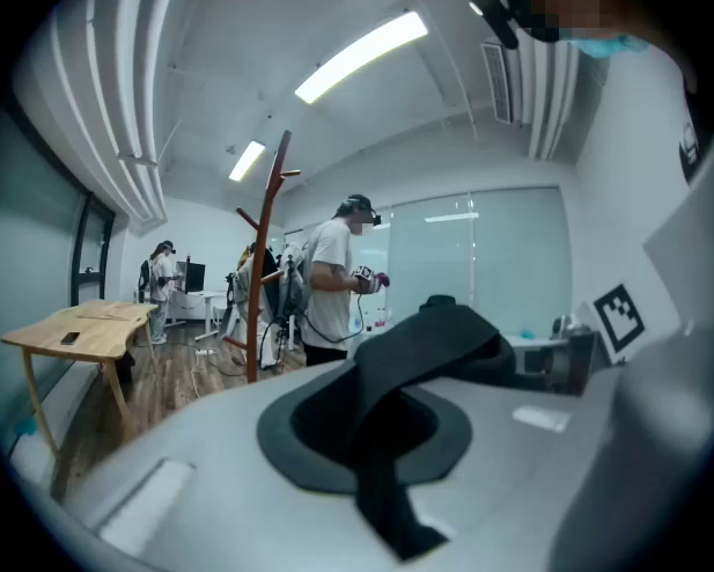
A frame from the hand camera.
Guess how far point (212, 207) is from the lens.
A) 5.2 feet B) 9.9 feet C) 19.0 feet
B)
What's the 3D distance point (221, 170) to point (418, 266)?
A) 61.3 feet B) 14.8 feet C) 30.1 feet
B)
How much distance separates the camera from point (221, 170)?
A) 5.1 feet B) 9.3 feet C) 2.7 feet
B)
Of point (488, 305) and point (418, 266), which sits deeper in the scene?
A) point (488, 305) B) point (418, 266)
B)
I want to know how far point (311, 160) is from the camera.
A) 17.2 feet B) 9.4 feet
B)
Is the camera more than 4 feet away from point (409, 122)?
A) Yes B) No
A)
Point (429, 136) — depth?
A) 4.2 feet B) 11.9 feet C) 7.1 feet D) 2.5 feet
C)
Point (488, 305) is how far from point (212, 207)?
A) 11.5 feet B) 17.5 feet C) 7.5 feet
B)
